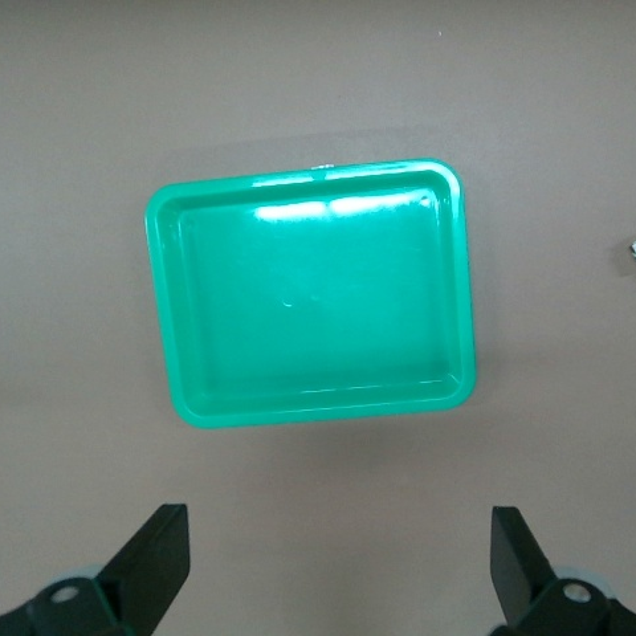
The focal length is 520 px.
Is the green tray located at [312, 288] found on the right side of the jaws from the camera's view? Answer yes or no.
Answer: no
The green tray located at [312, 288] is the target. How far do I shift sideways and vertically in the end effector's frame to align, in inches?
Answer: left by 2.3 in, up by 2.6 in
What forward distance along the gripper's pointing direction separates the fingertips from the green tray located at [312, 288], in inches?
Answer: 16.1 in
